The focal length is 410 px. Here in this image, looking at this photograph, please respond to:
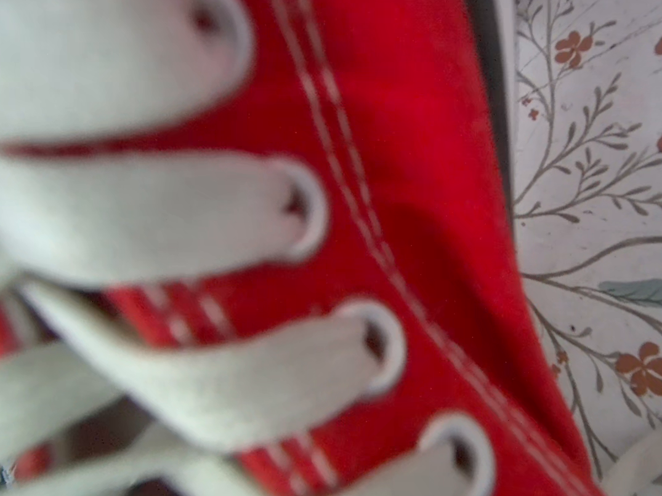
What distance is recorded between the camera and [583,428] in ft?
0.389

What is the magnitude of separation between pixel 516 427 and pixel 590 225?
9.3 centimetres

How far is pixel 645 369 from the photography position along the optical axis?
10.8cm

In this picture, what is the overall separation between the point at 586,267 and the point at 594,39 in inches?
2.97

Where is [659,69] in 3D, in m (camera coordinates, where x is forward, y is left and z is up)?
(0.110, -0.106, 0.054)

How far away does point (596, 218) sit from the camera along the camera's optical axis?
12.0 cm

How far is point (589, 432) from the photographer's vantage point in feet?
0.385

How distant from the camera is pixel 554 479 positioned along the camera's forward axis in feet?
0.183

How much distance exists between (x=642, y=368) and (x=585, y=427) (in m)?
0.025

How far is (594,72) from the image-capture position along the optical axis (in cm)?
12.4

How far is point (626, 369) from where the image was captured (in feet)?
0.366

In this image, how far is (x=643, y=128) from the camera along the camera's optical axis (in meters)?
0.112

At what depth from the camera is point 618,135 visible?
4.63 inches

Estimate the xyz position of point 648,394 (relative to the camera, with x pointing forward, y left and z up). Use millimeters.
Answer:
(107, -94, -41)

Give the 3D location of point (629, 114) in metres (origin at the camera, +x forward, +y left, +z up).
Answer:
(0.116, -0.098, 0.041)
